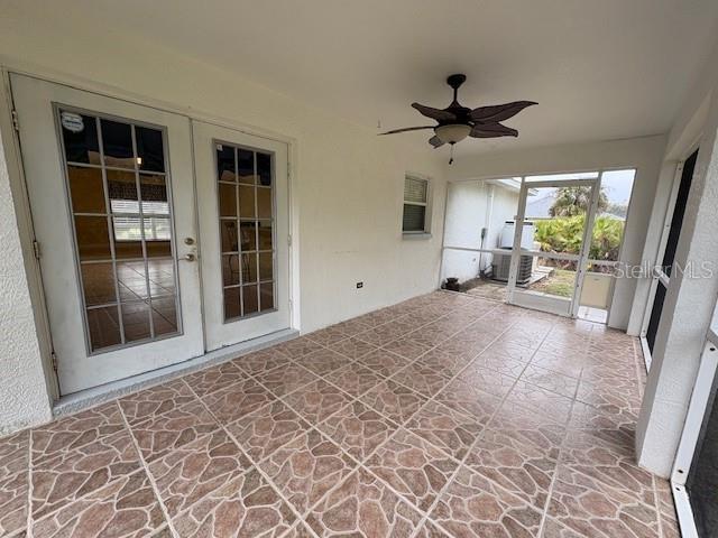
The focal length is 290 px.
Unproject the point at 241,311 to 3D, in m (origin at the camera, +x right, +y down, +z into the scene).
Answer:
(-1.16, 0.42, 2.88)

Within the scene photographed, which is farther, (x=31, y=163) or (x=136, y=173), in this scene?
(x=136, y=173)

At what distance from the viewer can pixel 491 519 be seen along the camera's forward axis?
133cm

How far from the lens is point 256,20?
1.77 metres

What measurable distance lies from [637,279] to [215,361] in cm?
490

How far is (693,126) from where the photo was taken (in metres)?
2.30

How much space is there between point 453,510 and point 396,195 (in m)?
3.67

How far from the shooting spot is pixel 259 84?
2.59 metres

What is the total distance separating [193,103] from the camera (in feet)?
7.39

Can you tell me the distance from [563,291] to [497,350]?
82.9 inches

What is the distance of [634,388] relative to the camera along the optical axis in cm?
246

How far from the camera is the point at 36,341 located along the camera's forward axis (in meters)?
1.74

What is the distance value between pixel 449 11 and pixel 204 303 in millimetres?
2729

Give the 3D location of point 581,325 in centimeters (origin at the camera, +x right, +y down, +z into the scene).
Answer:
(303, 77, 396)

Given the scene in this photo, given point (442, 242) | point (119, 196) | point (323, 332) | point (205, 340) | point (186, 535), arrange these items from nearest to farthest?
point (186, 535) → point (119, 196) → point (205, 340) → point (323, 332) → point (442, 242)

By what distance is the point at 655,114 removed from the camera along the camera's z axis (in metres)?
2.86

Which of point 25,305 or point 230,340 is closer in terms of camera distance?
point 25,305

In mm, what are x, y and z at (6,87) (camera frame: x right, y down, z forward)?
(-1975, -1014, 1629)

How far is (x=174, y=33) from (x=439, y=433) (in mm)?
3121

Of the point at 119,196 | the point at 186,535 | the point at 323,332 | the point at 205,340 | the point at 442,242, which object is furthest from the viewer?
the point at 442,242

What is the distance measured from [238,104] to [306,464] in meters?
2.74

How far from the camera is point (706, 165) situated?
1.38 meters
